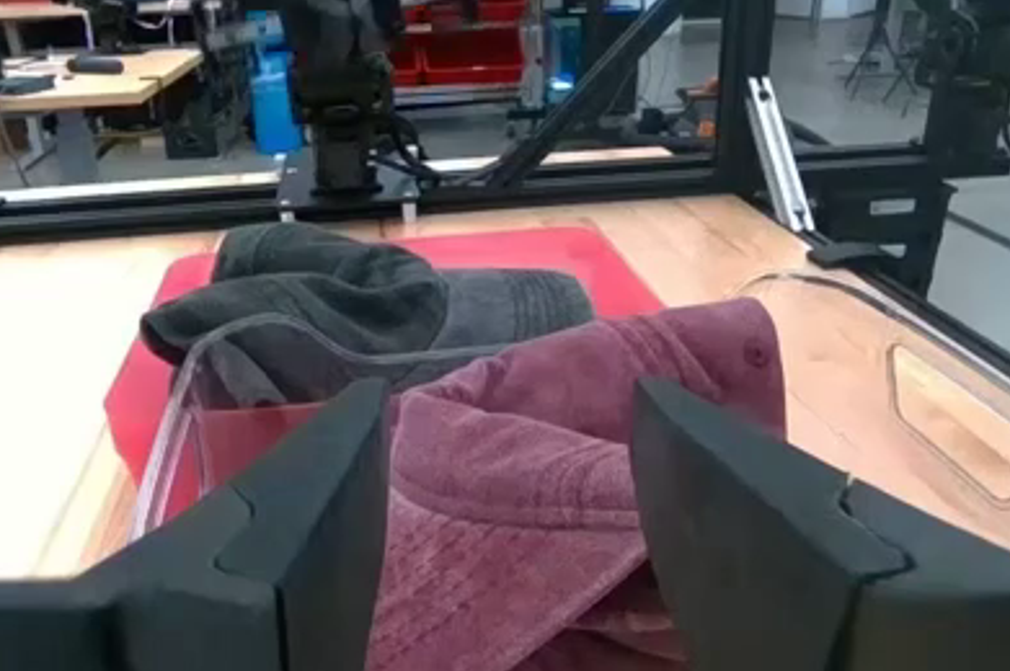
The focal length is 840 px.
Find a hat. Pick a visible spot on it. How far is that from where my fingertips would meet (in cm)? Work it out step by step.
Where the fingertips would meet: at (516, 422), depth: about 11.0 cm
Hat: at (383, 282), depth: about 39.8 cm
Forward = object depth - fingertip depth = 39.8 - 11.0 = 28.8 cm
Right of the fingertips: about -3.6 cm
Down from the fingertips: about -1.6 cm
Distance = sqrt(forward^2 + right^2 + down^2) = sqrt(28.8^2 + (-3.6)^2 + (-1.6)^2) = 29.1 cm
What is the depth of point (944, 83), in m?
0.816
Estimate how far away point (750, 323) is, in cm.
29.1
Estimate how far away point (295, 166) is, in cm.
82.1
